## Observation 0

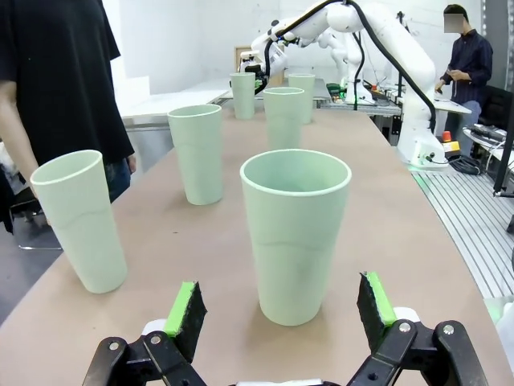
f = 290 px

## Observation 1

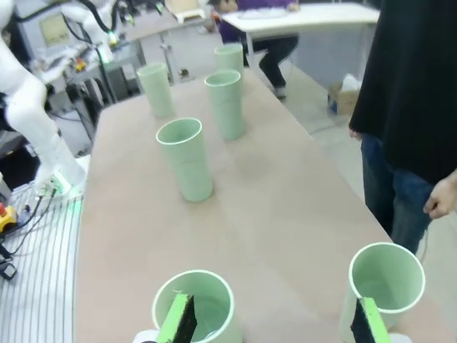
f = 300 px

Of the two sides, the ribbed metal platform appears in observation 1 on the left.
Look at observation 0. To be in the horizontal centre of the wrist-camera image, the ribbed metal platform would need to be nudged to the left.
